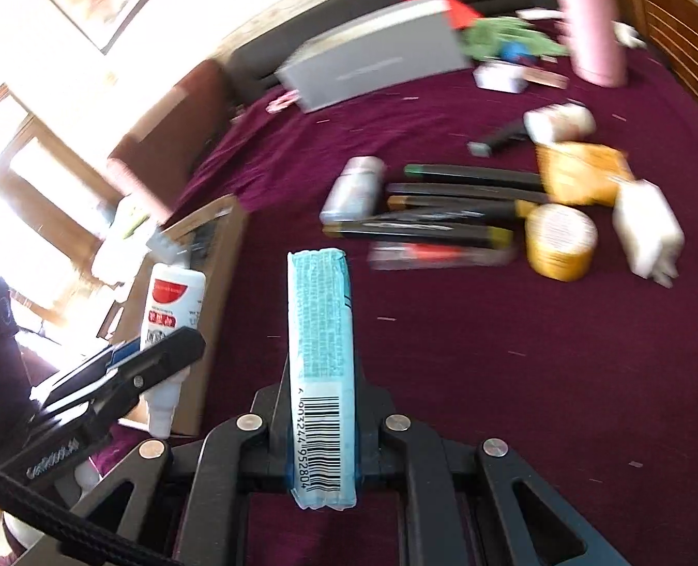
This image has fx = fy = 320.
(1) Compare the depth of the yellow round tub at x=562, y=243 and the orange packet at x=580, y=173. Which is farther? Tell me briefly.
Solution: The orange packet is more distant.
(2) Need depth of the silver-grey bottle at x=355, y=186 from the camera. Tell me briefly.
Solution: Its depth is about 11.2 in.
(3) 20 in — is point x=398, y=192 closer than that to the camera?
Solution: Yes
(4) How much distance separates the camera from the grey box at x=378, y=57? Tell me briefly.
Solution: It's about 14.9 in away.
